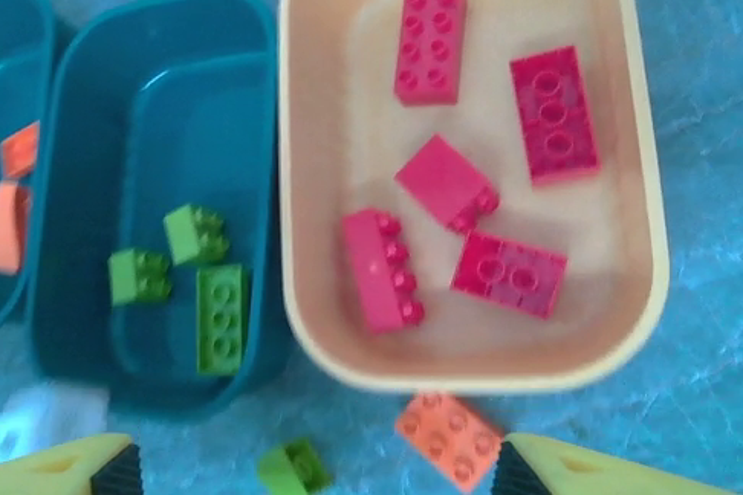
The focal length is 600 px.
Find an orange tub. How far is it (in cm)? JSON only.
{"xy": [502, 22], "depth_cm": 32.8}
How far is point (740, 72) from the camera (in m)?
0.28
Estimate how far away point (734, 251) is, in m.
0.27
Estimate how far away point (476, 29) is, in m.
0.33
